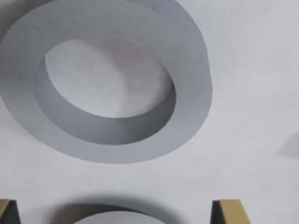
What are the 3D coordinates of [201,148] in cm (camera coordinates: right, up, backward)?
(3.8, -2.6, -24.0)

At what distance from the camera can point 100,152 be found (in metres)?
0.210

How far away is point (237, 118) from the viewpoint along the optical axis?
21.8 cm

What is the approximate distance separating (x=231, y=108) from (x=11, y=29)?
134mm

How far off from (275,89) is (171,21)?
9.0cm

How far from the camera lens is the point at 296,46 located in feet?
0.589

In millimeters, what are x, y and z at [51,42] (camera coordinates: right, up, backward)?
(-46, 33, -156)

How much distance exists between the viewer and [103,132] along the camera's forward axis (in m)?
0.212

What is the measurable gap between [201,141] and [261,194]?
0.288ft

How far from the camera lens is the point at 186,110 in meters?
0.182

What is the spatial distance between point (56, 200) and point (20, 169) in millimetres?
50

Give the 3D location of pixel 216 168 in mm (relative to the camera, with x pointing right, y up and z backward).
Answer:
(52, -44, -256)

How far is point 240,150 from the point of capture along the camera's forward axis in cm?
24.0

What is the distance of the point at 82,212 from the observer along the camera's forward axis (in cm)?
30.9

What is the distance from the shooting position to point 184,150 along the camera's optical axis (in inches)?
9.55

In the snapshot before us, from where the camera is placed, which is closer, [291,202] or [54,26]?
[54,26]

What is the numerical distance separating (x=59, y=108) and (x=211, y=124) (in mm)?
99

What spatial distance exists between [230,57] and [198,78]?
3.1 cm

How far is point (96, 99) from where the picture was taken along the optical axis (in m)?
0.211
